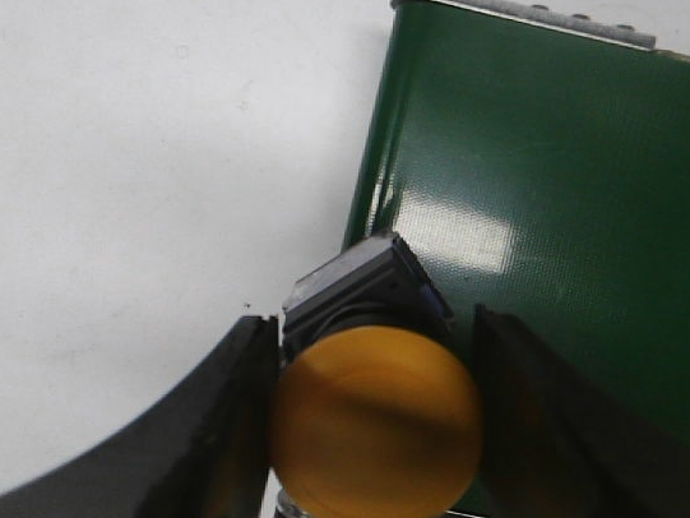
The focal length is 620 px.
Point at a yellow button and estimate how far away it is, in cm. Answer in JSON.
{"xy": [376, 426], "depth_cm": 10.2}
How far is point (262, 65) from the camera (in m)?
0.260
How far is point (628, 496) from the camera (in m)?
0.065
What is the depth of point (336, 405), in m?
0.102
